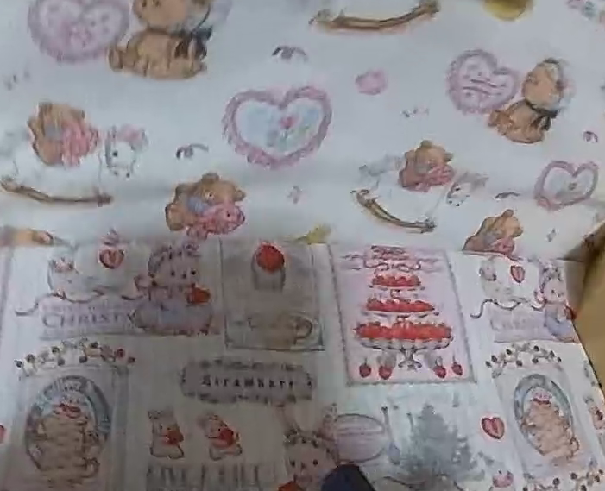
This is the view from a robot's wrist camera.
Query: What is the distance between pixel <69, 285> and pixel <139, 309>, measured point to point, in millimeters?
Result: About 29mm
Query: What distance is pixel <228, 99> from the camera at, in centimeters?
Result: About 16.6cm
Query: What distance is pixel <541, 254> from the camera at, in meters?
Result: About 0.244m
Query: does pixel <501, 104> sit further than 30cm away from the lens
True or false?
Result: False
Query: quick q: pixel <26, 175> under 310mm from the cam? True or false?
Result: True
